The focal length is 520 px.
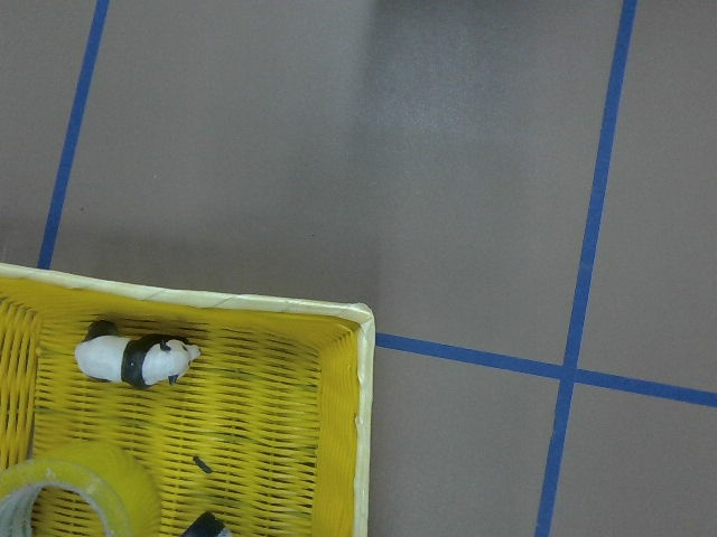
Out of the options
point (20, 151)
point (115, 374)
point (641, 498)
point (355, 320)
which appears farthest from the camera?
point (20, 151)

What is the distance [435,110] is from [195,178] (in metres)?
0.194

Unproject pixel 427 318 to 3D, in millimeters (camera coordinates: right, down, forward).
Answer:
(52, 39, 389)

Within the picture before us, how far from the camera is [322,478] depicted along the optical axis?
35.7 centimetres

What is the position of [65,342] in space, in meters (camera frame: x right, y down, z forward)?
(-0.222, 0.058, 0.391)

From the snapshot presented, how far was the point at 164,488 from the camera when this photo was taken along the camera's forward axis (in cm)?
38.2

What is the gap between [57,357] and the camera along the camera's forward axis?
0.391 meters

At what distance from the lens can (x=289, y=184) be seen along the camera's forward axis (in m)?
0.400

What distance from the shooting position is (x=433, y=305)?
38.9cm

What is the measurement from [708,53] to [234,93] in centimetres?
36.5

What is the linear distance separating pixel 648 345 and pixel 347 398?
22.9 cm

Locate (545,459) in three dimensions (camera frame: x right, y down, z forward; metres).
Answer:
(0.136, 0.141, 0.378)

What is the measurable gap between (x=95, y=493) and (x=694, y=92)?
1.667 feet

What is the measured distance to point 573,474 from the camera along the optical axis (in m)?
0.376

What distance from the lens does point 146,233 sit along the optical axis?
1.322 ft

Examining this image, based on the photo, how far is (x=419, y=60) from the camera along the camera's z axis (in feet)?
1.317

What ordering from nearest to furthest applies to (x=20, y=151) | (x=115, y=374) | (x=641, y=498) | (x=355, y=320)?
(x=355, y=320)
(x=115, y=374)
(x=641, y=498)
(x=20, y=151)

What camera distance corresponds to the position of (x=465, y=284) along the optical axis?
1.277 ft

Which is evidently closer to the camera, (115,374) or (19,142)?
(115,374)

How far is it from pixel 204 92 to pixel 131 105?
0.195 feet

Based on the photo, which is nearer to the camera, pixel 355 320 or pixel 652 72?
pixel 355 320

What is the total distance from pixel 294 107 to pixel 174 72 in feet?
0.331

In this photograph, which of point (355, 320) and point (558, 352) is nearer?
point (355, 320)
